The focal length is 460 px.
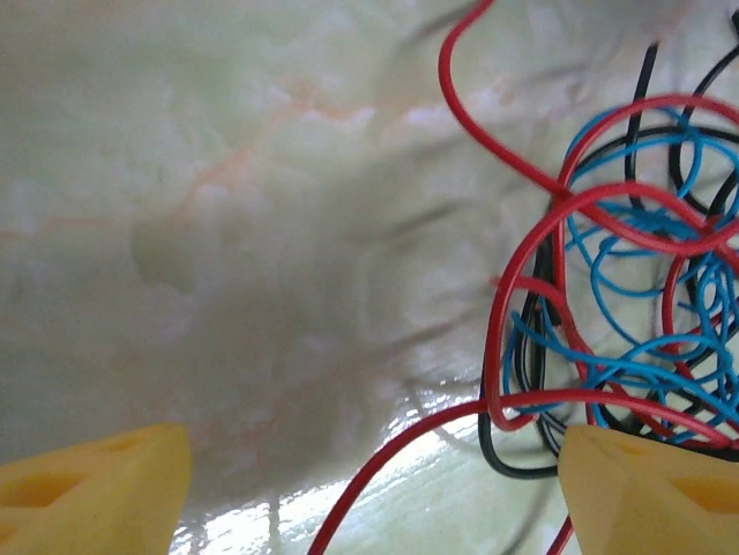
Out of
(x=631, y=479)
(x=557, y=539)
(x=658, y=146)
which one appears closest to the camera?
(x=631, y=479)

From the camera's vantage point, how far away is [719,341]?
16.2cm

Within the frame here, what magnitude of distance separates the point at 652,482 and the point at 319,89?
115 mm

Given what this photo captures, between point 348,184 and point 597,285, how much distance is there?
8.9cm

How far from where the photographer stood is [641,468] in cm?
7.1

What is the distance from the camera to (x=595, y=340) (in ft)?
0.51

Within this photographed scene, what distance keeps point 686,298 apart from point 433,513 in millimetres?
125

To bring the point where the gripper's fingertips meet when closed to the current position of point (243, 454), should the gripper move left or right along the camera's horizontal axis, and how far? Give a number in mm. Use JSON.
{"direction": "left", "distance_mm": 33}

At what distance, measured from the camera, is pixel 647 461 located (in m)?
0.07

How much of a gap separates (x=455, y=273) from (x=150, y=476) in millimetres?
94

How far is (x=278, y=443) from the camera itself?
0.385 ft

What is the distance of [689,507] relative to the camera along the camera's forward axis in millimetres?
61

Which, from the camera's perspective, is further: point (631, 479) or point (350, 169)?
point (350, 169)

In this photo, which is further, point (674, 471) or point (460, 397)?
point (460, 397)

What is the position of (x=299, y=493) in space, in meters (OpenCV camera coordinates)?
(-0.018, 0.057, 0.119)

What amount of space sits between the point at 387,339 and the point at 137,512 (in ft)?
0.24

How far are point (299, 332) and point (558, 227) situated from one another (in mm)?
81

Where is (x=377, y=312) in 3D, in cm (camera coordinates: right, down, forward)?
(0.2, 1.0, 12.8)

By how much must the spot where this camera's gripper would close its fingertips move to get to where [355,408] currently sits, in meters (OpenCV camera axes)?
(-0.005, 0.006, 0.030)

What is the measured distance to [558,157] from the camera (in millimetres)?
153

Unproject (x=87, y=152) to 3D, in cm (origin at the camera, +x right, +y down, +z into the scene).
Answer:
(-6.5, -2.9, 10.4)

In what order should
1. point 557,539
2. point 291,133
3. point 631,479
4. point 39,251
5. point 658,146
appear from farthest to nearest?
point 658,146 > point 557,539 > point 291,133 > point 39,251 > point 631,479

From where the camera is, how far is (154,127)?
10.9 cm

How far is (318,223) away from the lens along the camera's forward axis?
4.84 inches

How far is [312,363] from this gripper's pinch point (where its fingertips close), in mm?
31

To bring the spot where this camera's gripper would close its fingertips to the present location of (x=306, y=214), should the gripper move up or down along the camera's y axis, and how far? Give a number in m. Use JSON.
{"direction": "up", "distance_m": 0.047}

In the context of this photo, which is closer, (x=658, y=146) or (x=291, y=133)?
(x=291, y=133)
